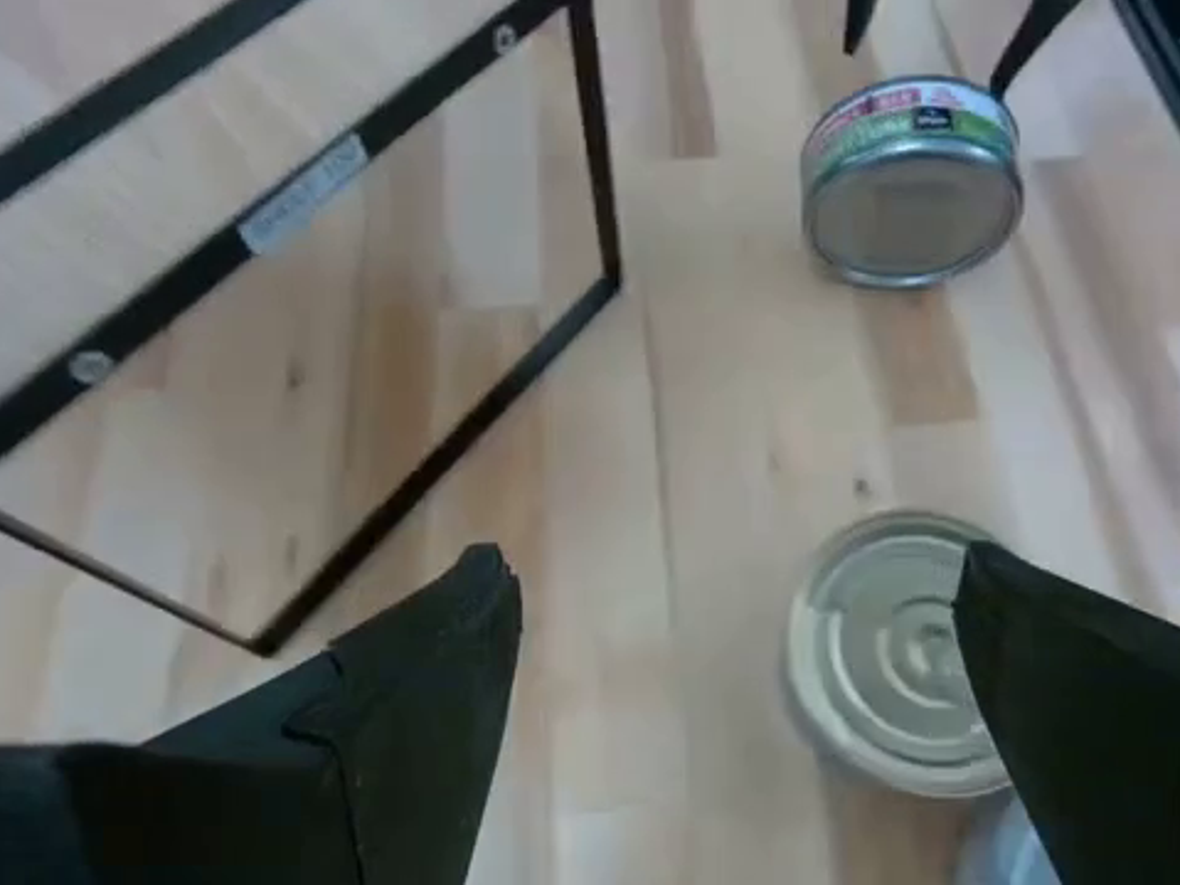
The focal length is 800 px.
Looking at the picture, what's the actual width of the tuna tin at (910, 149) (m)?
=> The width of the tuna tin at (910, 149) is 0.076 m.
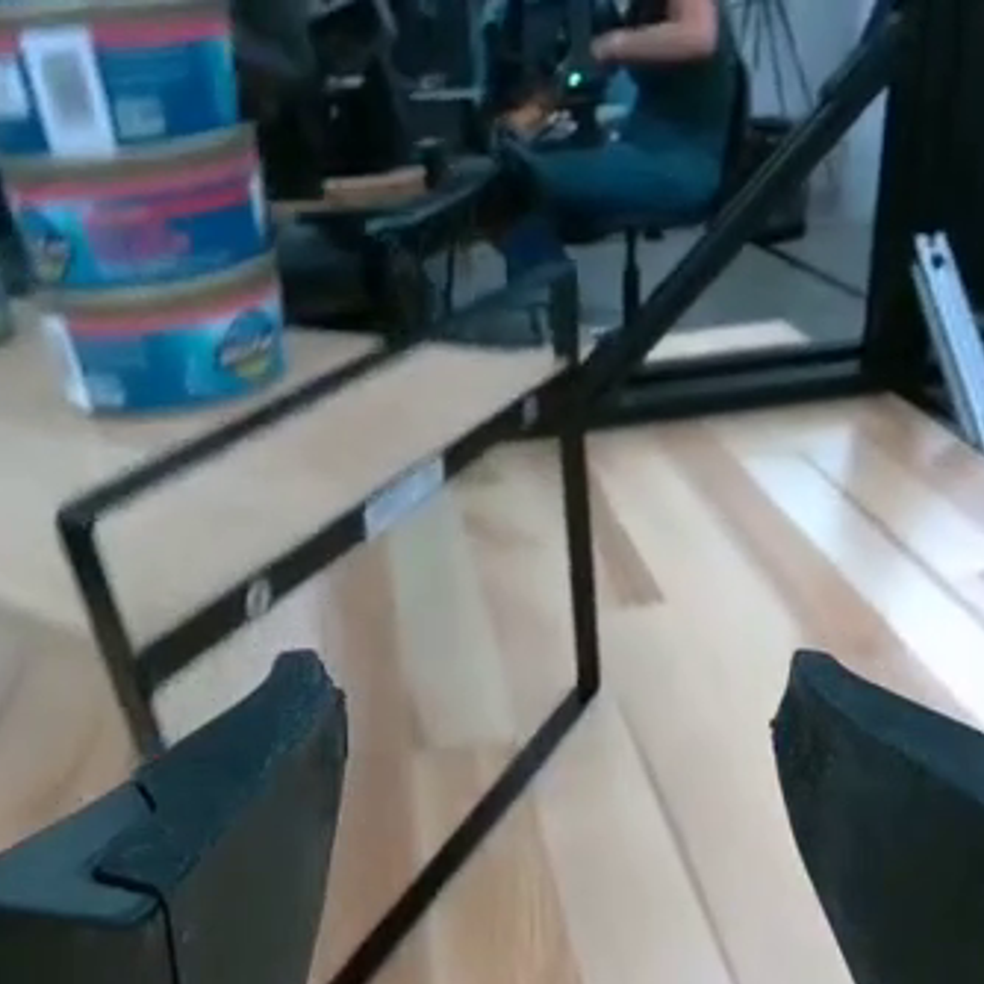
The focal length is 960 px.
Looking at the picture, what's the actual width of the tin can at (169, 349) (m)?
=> The width of the tin can at (169, 349) is 0.040 m.
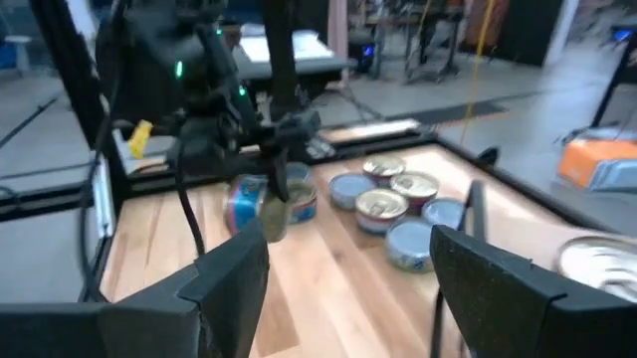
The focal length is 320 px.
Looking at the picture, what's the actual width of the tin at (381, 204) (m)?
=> The width of the tin at (381, 204) is 0.078 m.
